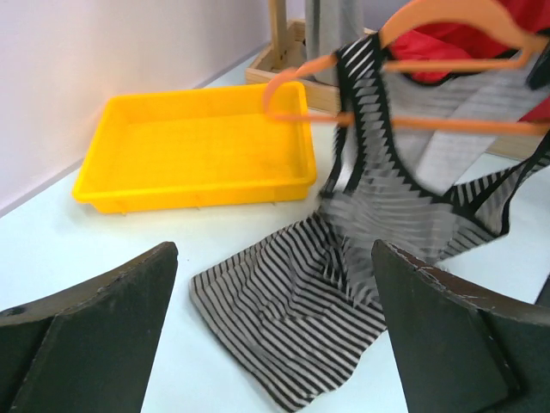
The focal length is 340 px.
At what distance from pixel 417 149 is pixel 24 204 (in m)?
0.63

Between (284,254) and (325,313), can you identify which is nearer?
(325,313)

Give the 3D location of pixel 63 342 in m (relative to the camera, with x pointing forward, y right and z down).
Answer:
(0.071, -0.046, 0.028)

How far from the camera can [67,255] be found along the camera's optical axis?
50.9 centimetres

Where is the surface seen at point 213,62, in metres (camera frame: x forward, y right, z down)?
(0.773, -0.149, -0.340)

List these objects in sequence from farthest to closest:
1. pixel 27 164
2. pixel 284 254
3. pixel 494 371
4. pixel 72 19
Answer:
pixel 27 164
pixel 72 19
pixel 284 254
pixel 494 371

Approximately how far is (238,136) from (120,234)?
27.2 centimetres

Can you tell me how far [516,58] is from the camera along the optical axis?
12.09 inches

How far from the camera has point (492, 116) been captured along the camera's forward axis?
33.2 cm

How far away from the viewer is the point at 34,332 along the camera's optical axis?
6.3 cm

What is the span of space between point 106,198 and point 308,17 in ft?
1.45

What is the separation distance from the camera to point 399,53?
0.64 metres

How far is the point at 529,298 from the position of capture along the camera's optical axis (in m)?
0.44

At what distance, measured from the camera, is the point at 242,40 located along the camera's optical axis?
804mm

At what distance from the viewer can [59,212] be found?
0.56 meters

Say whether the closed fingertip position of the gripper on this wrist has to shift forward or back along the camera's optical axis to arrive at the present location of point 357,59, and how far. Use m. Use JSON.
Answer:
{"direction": "forward", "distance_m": 0.167}

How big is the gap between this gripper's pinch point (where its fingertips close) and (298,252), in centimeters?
33.0

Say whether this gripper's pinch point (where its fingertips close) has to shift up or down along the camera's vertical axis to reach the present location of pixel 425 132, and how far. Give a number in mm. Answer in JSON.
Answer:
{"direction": "up", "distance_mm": 101}

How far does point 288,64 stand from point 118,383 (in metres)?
0.76

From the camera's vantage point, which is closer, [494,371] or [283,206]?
[494,371]

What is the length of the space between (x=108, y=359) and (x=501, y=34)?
361 mm

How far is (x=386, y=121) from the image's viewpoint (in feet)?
1.07

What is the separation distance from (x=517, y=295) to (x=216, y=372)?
405 mm

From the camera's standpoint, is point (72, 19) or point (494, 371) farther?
point (72, 19)

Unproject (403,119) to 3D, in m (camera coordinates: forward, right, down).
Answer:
(0.366, 0.137, -0.099)

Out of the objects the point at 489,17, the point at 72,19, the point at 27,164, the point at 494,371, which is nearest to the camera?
the point at 494,371

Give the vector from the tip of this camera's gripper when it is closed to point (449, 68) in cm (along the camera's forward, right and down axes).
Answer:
(18.7, 17.5, -16.0)
